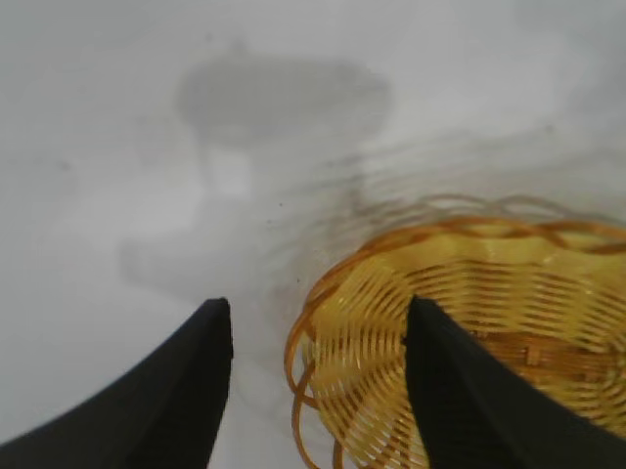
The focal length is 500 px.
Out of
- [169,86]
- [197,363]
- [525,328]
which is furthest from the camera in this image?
[169,86]

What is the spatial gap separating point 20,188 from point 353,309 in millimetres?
165

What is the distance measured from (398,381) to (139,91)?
0.534 ft

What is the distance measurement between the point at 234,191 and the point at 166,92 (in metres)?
0.051

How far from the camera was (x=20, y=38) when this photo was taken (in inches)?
8.67

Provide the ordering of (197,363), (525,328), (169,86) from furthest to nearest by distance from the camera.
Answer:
1. (169,86)
2. (525,328)
3. (197,363)

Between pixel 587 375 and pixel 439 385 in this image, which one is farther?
pixel 587 375

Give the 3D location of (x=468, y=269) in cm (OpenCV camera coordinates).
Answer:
(5.6, 1.8, 18.9)

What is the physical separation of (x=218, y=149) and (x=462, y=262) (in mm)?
111

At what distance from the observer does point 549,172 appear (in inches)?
7.99

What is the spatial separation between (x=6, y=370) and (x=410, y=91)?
23.7cm

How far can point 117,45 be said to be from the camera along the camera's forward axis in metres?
0.218

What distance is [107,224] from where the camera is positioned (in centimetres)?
23.0

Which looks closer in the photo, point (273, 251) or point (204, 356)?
point (204, 356)

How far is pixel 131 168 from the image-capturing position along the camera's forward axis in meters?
0.224

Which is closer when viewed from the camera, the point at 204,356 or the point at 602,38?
the point at 204,356

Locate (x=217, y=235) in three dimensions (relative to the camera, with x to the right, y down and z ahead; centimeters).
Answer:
(-4.5, 0.6, 22.6)

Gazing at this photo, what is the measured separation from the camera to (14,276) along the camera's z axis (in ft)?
0.806

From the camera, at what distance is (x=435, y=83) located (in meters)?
0.204

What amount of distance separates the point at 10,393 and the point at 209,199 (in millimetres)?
148

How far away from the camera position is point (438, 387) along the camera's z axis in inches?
3.84

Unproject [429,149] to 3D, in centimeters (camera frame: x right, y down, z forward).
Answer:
(4.5, -2.9, 20.8)

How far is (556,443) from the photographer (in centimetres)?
6.7
